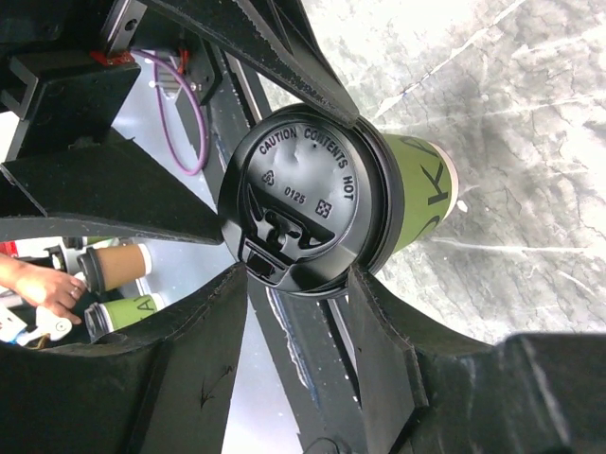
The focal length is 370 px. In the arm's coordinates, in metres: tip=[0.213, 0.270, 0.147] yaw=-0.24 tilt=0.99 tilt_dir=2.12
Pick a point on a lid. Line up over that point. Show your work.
Lid: pixel (304, 207)
Where the gripper would land: (316, 264)
Error right in the picture ≈ -0.009 m
Error up in the picture ≈ 0.023 m
Picture right, in the arm's axes = (cos(yaw), sin(yaw)) = (cos(-0.24), sin(-0.24)) = (0.971, -0.238)
Picture up, in the arm's axes = (-sin(yaw), cos(yaw)) = (0.238, 0.971)
Move = error right × picture right + error up × picture up = -0.009 × (0.971, -0.238) + 0.023 × (0.238, 0.971) = (-0.003, 0.024) m
Target = tip + move = (0.213, 0.270) + (-0.003, 0.024) = (0.210, 0.294) m
Length of the move = √((-0.003)² + 0.024²) = 0.024 m
Lined up to begin with (within 0.02 m)? 0.024 ≥ 0.02, so no
